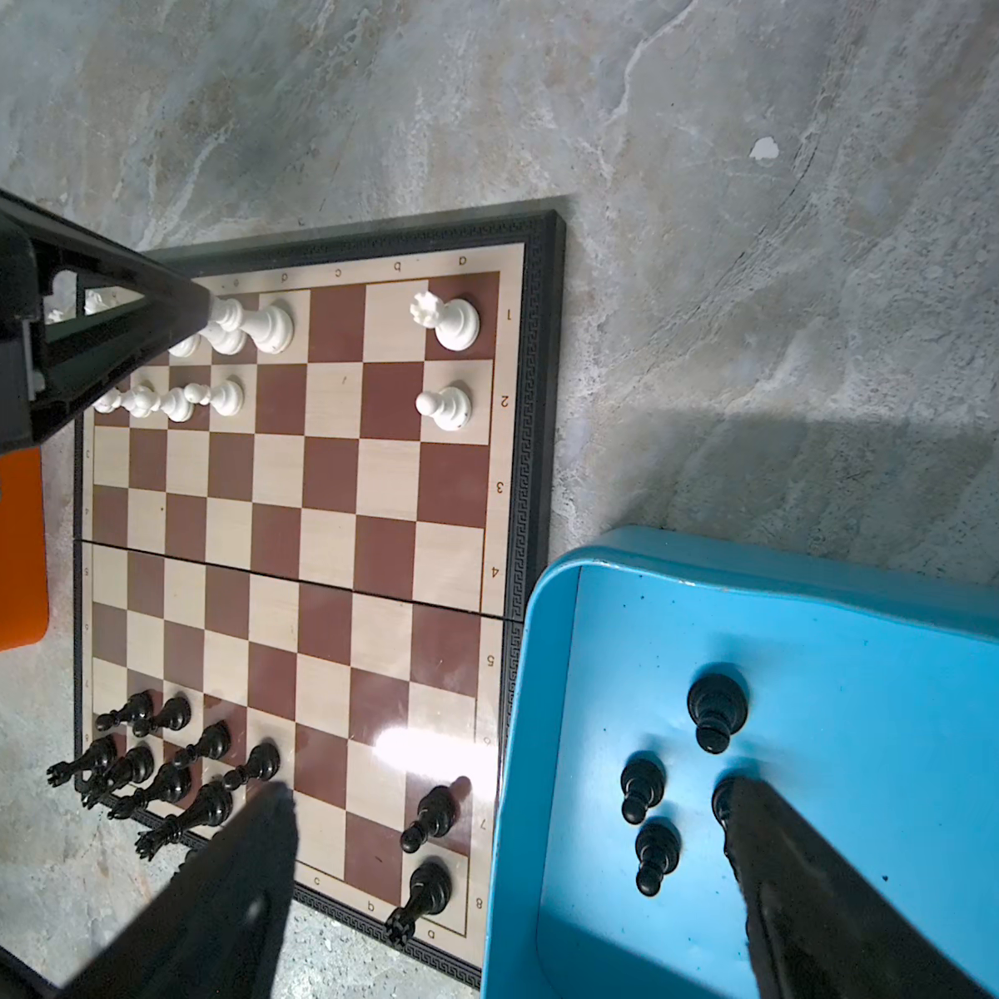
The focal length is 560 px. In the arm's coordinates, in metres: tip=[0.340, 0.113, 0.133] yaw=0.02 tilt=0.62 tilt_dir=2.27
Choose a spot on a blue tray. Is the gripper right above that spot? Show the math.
Blue tray: pixel (985, 778)
Where the gripper would land: (642, 639)
Offset right in the picture ≈ 0.100 m
Offset up in the picture ≈ -0.030 m
Picture right, in the arm's axes = (cos(yaw), sin(yaw)) = (cos(0.02), sin(0.02)) = (1.000, 0.020)
Picture up, in the arm's axes = (-sin(yaw), cos(yaw)) = (-0.020, 1.000)
Move = offset right × picture right + offset up × picture up = 0.100 × (1.000, 0.020) + (-0.030) × (-0.020, 1.000) = (0.101, -0.028) m
New position = tip + move = (0.340, 0.113) + (0.101, -0.028) = (0.441, 0.085) m
Length of the move = √(0.101² + (-0.028)²) = 0.105 m
Lined up (within 0.02 m)? 0.105 ≥ 0.02, so no
